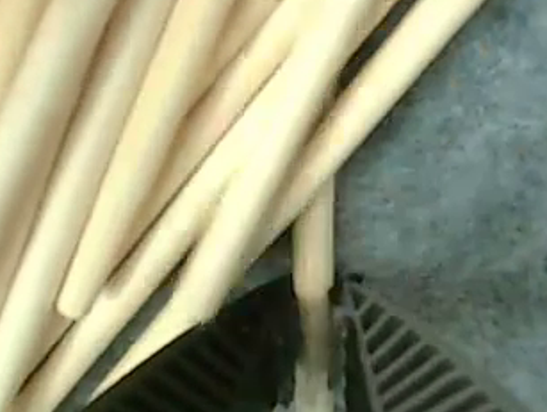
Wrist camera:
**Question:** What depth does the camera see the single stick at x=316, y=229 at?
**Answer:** about 4.3 inches

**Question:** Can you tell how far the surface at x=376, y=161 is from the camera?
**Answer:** about 4.2 inches

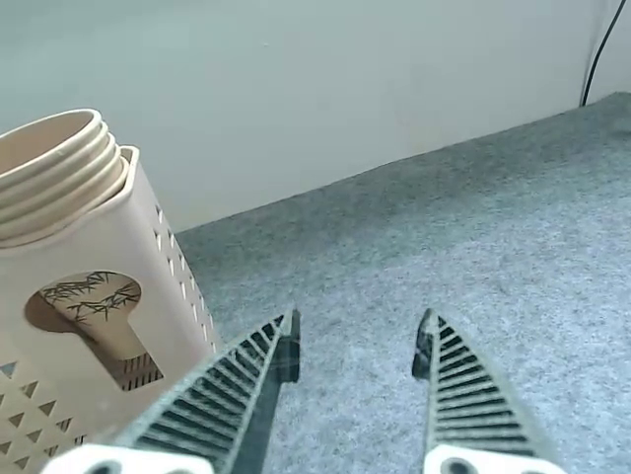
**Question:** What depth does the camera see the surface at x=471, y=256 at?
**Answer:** about 13.9 inches

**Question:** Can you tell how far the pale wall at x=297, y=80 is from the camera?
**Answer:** about 17.2 inches

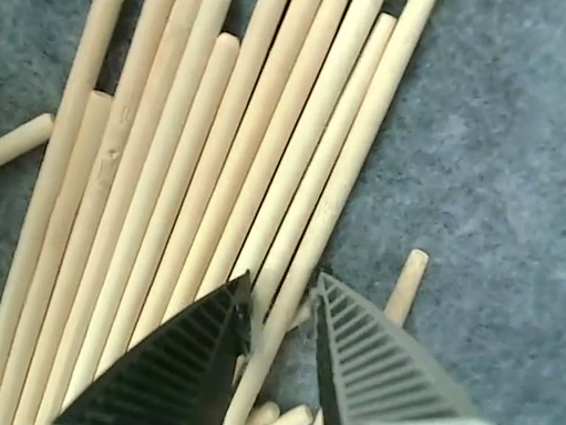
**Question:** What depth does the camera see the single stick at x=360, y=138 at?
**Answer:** about 4.4 inches

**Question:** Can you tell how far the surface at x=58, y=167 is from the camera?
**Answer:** about 4.6 inches

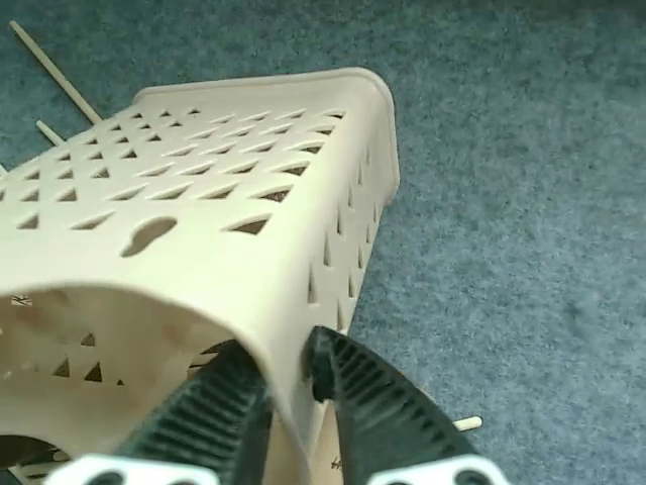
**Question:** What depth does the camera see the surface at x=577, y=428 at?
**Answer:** about 9.9 inches

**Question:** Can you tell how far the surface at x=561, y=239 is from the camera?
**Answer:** about 10.7 inches

